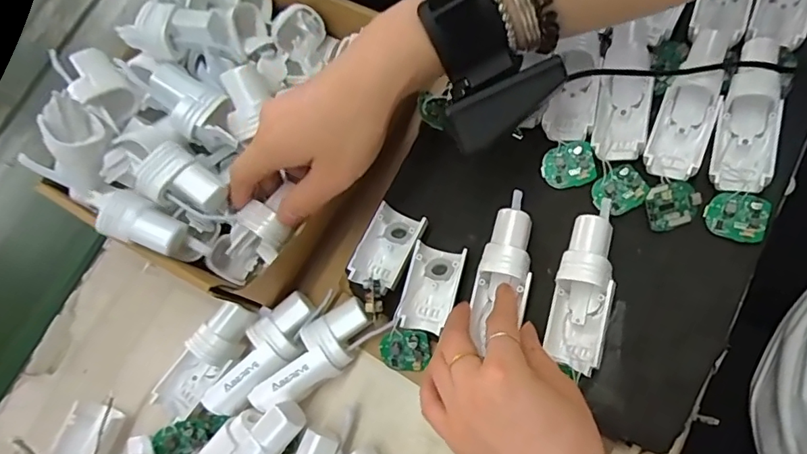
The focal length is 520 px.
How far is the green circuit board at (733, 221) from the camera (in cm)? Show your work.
Edge pixels: (702, 215), (771, 215)
Physical size ~ 4.3 cm
Size in pixels = 771 - 702 = 69 px
Depth = focal length * physical size / size in pixels = 520 * 4.3 / 69 = 32.4 cm
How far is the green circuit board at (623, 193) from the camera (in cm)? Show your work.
Edge pixels: (596, 207), (638, 172)
Physical size ~ 3.6 cm
Size in pixels = sqrt((638 - 596)**2 + (207 - 172)**2) = 55 px
Depth = focal length * physical size / size in pixels = 520 * 3.6 / 55 = 34.0 cm
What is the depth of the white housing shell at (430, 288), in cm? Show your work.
Edge pixels: (464, 248), (437, 336)
Physical size ~ 6.1 cm
Size in pixels = sqrt((464 - 437)**2 + (336 - 248)**2) = 92 px
Depth = focal length * physical size / size in pixels = 520 * 6.1 / 92 = 34.5 cm
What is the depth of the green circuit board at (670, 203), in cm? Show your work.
Edge pixels: (644, 202), (702, 202)
Physical size ~ 3.7 cm
Size in pixels = 702 - 644 = 58 px
Depth = focal length * physical size / size in pixels = 520 * 3.7 / 58 = 33.2 cm
